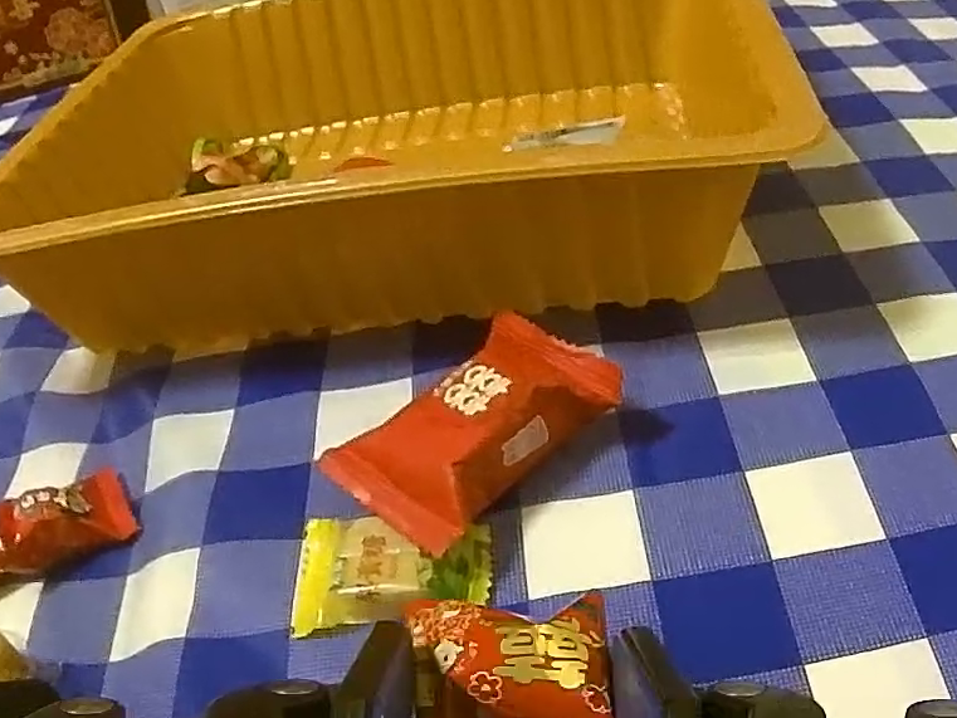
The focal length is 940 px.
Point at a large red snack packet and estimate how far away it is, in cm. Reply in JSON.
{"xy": [483, 429], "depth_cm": 21.5}
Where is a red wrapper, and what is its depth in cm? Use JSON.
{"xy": [43, 526], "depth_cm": 23.7}
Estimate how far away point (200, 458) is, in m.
0.264
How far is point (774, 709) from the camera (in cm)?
9.0
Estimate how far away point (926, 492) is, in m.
0.211
